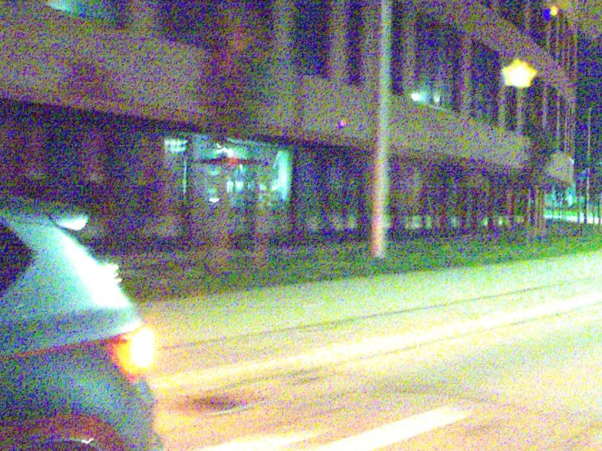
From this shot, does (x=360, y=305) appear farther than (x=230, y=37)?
No

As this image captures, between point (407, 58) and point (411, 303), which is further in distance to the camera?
point (407, 58)

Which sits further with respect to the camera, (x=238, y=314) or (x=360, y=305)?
(x=360, y=305)

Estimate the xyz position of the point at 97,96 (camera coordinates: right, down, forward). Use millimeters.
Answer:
(-3944, -2426, 14482)

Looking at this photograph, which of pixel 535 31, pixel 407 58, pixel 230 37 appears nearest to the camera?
pixel 230 37

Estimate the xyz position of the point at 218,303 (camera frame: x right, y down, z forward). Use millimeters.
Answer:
(-1093, 982, 10048)

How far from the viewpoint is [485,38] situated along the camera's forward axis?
29543 millimetres

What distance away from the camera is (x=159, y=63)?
1550 centimetres

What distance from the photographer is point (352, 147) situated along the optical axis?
24997mm

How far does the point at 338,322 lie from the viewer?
8911 mm

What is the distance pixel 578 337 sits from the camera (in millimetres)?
9518

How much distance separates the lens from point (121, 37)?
14629mm

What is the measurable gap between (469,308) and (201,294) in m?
3.67

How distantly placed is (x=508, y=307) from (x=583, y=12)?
45.1 meters

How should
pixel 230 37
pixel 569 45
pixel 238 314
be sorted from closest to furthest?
1. pixel 238 314
2. pixel 230 37
3. pixel 569 45

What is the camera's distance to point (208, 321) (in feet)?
28.2

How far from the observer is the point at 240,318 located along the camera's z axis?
8.89 meters

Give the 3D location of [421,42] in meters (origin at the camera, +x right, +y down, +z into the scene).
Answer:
(3.77, -5.63, 25.28)

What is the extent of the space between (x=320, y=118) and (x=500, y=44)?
1354 centimetres

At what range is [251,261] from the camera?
1496 centimetres

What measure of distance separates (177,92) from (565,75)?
3053 centimetres

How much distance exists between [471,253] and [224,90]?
8.86m

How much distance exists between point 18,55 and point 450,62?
17.7 meters
